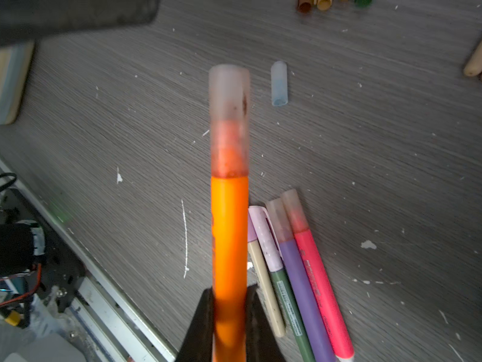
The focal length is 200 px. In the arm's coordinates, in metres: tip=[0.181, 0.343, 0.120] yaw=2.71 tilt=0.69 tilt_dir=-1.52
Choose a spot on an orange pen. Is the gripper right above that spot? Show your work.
Orange pen: pixel (228, 77)
Where the gripper would land: (227, 299)
Gap right in the picture: about 0.014 m
Gap up in the picture: about 0.079 m
Picture right, in the arm's axes = (cos(yaw), sin(yaw)) = (cos(2.71), sin(2.71)) = (-0.908, 0.418)
Picture up, in the arm's axes = (-sin(yaw), cos(yaw)) = (-0.418, -0.908)
Move = gap right * picture right + gap up * picture up = 0.014 * (-0.908, 0.418) + 0.079 * (-0.418, -0.908) = (-0.046, -0.066) m
Target = tip + move = (0.181, 0.343) + (-0.046, -0.066) = (0.135, 0.277) m
Distance to move = sqrt((-0.046)^2 + (-0.066)^2) = 0.080 m
Lined up (within 0.02 m)? 0.080 >= 0.02, so no
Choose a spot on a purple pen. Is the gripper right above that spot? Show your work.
Purple pen: pixel (315, 328)
Where the gripper would land: (227, 299)
Gap right in the picture: about 0.039 m
Gap up in the picture: about -0.049 m
Picture right, in the arm's axes = (cos(yaw), sin(yaw)) = (cos(2.71), sin(2.71)) = (-0.908, 0.418)
Picture up, in the arm's axes = (-sin(yaw), cos(yaw)) = (-0.418, -0.908)
Move = gap right * picture right + gap up * picture up = 0.039 * (-0.908, 0.418) + (-0.049) * (-0.418, -0.908) = (-0.015, 0.061) m
Target = tip + move = (0.181, 0.343) + (-0.015, 0.061) = (0.166, 0.404) m
Distance to move = sqrt((-0.015)^2 + 0.061^2) = 0.063 m
Lined up (within 0.02 m)? 0.063 >= 0.02, so no
